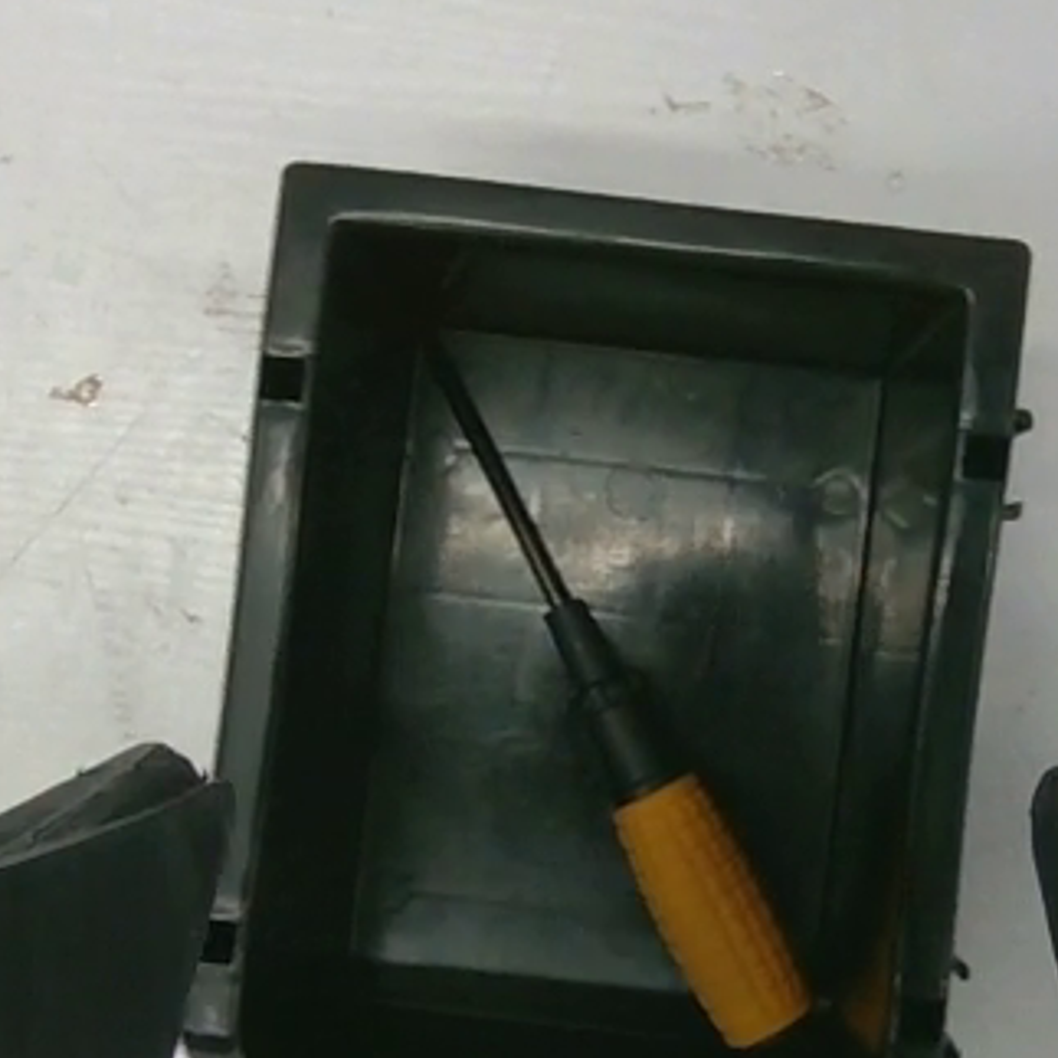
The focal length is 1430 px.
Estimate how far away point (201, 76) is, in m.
0.299
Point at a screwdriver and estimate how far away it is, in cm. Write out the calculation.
Pixel: (686, 853)
Endpoints: (426, 341), (773, 1035)
Apparent size = √((773 - 426)² + (1035 - 341)²) = 776 px
True size ≈ 15.6 cm
Depth = focal length · true size / apparent size = 1430 · 15.6 / 776 = 28.7 cm
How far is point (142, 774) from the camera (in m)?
0.131
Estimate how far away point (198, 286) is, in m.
0.299
